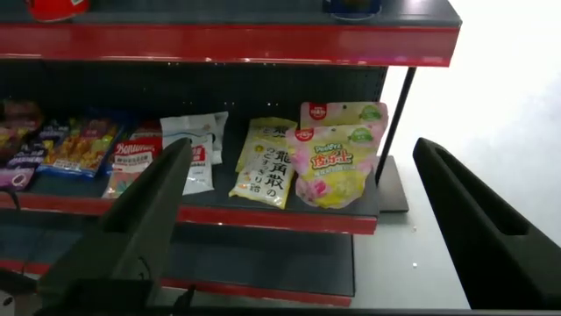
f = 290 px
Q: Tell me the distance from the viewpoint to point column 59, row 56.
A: approximately 33.5 centimeters
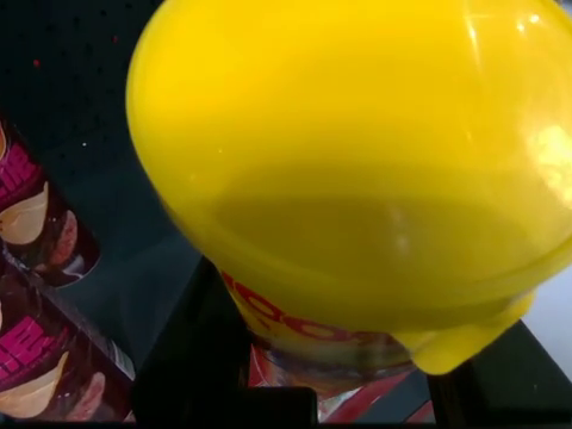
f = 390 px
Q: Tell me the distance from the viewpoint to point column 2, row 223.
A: approximately 28.5 centimeters
